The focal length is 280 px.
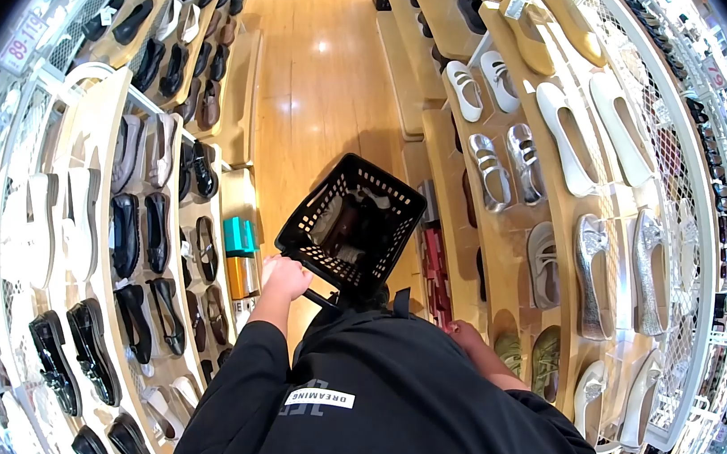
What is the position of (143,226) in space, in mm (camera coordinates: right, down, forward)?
(-700, -18, 669)

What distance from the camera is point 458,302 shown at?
3.218ft

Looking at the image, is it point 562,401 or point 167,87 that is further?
point 167,87

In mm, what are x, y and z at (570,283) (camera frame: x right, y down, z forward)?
(380, 97, 390)

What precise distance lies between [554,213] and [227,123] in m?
1.617

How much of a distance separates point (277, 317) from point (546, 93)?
0.678 meters

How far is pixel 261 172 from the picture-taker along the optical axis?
1468mm

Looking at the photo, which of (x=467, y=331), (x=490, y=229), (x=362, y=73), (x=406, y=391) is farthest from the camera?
(x=362, y=73)

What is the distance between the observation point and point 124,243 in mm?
550

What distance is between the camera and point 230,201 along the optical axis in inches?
52.34

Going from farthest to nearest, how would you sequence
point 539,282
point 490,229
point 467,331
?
point 490,229 > point 467,331 > point 539,282

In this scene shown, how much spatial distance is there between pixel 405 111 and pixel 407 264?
86.0cm

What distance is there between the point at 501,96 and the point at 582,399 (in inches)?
30.25

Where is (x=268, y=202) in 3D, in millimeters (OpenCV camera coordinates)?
(-537, -145, 1488)

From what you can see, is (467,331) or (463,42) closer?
(467,331)

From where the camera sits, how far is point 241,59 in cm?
144.5

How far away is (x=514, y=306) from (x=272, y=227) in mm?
1227

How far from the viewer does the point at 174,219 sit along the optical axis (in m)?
0.691

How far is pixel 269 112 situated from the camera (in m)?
1.518

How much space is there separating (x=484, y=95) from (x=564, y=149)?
421 mm

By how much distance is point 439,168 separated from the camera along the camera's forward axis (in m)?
1.060

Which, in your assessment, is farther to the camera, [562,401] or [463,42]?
[463,42]

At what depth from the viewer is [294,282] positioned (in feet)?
1.956
